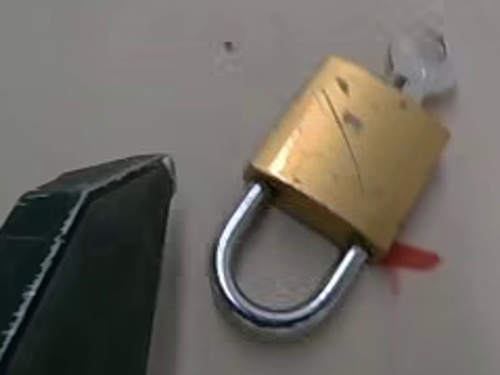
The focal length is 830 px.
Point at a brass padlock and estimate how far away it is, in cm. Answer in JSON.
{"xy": [346, 162], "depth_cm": 11.1}
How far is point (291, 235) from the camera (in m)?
0.114
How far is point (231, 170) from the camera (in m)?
0.115
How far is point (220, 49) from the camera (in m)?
0.123
